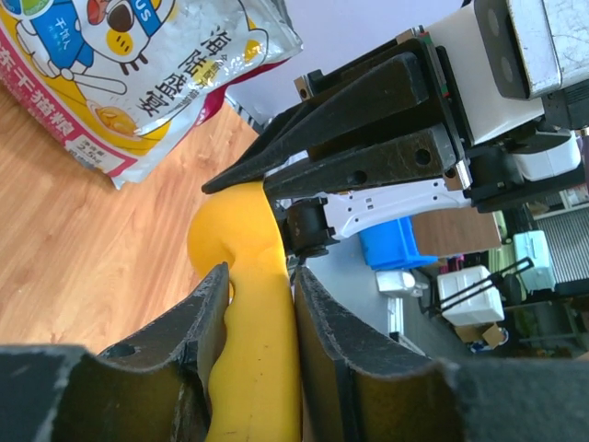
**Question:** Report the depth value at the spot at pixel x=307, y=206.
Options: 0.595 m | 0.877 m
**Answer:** 0.595 m

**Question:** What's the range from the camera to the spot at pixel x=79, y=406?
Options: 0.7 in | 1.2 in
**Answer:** 1.2 in

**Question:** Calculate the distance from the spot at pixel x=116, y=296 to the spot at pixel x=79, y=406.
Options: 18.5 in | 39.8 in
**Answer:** 18.5 in

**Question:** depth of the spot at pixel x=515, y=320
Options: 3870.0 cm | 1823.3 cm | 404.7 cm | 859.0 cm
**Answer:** 404.7 cm

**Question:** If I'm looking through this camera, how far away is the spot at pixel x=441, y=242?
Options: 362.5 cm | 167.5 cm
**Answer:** 362.5 cm

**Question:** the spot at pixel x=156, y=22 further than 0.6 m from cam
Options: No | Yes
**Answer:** No

